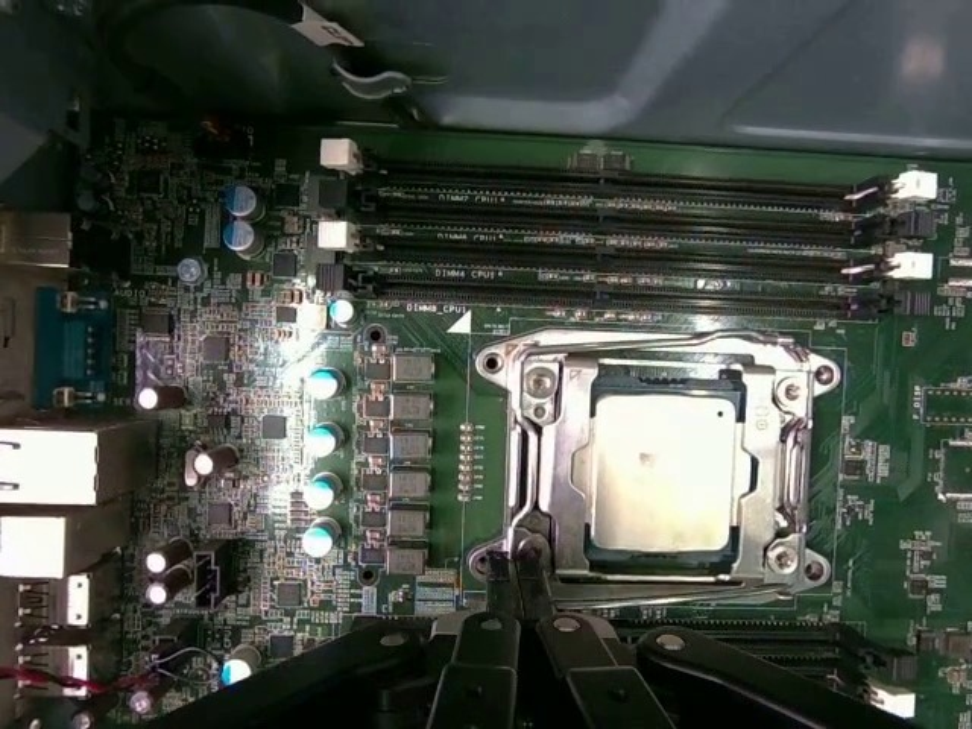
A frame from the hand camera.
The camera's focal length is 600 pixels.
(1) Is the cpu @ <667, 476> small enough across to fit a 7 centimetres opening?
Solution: yes
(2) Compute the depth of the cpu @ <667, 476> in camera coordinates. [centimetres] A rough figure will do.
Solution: Approximately 16 centimetres.
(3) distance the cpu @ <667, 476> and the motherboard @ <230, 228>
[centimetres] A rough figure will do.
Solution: About 13 centimetres, straight-line.
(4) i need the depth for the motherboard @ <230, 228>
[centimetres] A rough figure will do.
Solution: Estimated at 16 centimetres.
